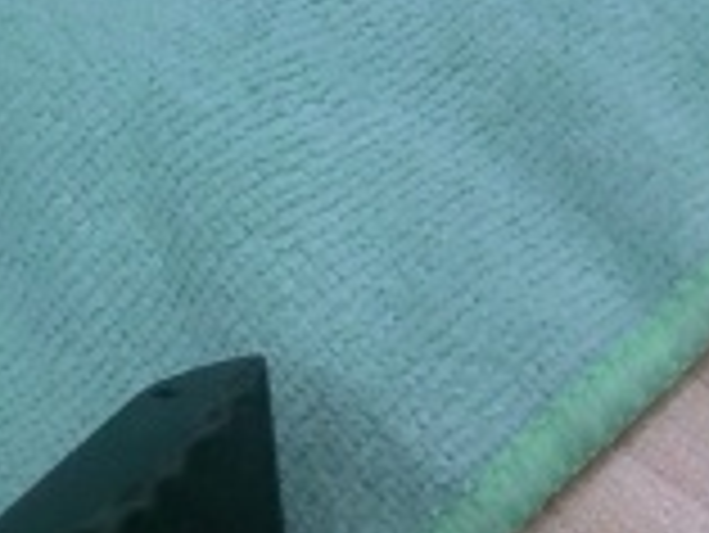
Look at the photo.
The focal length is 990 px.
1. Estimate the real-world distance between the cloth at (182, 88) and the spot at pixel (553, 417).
5.5 centimeters
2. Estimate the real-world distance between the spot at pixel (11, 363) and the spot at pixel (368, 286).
3.6 centimeters
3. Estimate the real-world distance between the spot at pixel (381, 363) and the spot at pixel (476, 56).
3.7 centimeters
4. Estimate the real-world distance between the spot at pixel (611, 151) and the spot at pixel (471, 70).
1.8 centimeters
